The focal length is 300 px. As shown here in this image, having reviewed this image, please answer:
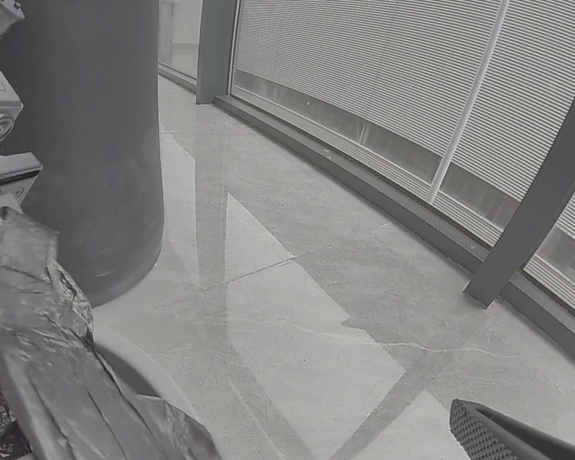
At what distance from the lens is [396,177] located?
850 millimetres

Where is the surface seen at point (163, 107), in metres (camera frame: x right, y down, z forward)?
(-0.615, -0.614, 1.408)

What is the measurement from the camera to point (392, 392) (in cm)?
38.3

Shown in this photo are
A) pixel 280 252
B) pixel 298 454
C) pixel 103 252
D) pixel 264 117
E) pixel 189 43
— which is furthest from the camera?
pixel 189 43

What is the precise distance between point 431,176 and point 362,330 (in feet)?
1.630

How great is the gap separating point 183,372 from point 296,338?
0.566ft

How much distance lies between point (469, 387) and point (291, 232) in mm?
464

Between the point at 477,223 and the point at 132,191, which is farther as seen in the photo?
the point at 477,223

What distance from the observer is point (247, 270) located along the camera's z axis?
21.89 inches

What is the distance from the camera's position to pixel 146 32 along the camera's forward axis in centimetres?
31.4

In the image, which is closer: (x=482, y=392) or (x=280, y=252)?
(x=482, y=392)

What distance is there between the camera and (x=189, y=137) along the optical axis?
1082 millimetres

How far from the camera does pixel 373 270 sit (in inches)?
23.96

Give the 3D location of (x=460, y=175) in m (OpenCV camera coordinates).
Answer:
(0.435, -0.142, 0.692)

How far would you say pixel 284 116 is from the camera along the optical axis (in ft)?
3.872

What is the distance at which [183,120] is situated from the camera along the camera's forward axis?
49.10 inches

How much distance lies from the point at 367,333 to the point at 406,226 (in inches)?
15.86

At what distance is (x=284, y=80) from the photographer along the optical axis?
113.6 centimetres

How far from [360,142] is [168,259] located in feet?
2.215

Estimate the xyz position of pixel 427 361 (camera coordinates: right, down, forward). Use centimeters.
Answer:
(22.6, 21.1, 43.3)

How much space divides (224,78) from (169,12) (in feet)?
3.569

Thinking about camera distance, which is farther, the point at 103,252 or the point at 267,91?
the point at 267,91

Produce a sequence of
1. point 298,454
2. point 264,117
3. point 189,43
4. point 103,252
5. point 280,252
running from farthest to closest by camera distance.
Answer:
1. point 189,43
2. point 264,117
3. point 280,252
4. point 103,252
5. point 298,454
